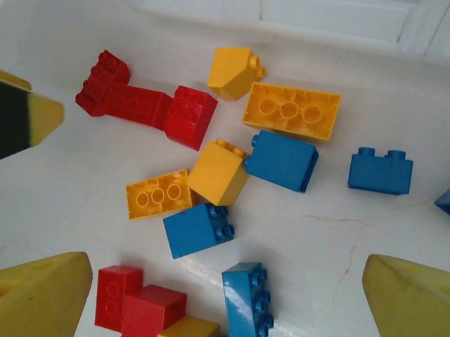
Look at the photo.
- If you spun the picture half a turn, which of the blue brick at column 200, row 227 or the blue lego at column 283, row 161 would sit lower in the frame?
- the blue lego
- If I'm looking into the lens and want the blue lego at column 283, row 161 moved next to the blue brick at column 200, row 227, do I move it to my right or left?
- right
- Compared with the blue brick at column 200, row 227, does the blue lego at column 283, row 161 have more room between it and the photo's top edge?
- no
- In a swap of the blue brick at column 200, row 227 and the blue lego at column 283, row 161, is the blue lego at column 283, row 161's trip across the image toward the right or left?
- left
